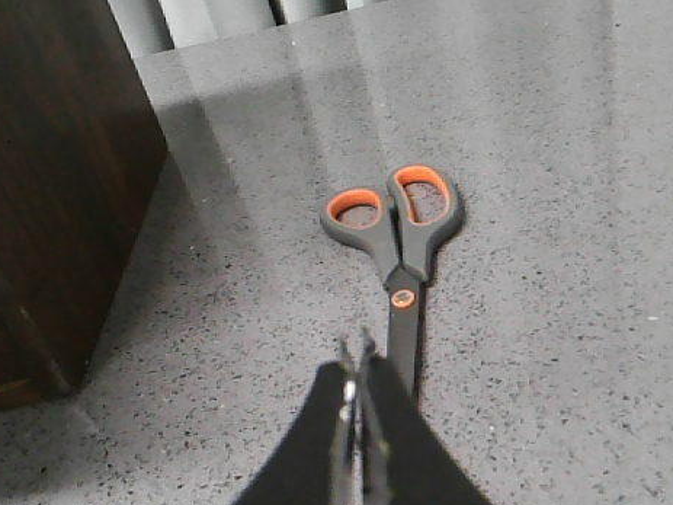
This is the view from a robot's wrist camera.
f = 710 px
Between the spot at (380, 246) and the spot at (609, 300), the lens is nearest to the spot at (609, 300).
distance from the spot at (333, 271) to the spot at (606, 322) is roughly 13.8cm
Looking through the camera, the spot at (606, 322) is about 29.9cm away.
